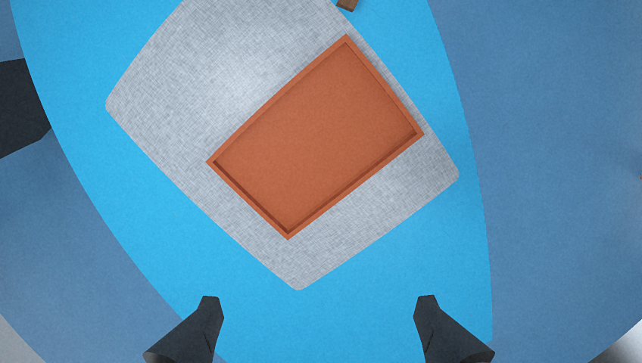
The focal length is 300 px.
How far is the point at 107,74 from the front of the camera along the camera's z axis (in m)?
0.361

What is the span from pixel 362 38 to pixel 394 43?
4.5 centimetres

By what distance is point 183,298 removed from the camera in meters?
0.535

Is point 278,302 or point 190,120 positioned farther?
point 278,302

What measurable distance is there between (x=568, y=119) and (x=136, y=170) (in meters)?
1.790

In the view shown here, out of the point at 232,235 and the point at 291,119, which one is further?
the point at 232,235

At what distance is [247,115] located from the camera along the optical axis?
39.8cm

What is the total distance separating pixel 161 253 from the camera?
1.608 ft

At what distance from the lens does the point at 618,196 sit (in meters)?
1.366

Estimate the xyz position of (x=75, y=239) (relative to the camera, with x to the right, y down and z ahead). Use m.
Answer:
(-1.523, 0.359, 1.388)

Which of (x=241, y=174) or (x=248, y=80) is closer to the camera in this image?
(x=248, y=80)

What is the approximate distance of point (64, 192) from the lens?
126.3 cm

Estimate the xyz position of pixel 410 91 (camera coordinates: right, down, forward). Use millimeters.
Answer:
(125, -126, 389)

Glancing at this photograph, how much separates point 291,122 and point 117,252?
1.607m

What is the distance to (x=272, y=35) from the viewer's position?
1.169ft

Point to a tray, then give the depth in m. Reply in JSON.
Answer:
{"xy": [316, 139], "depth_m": 0.411}

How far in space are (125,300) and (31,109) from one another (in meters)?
1.330

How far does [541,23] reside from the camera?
3.220ft
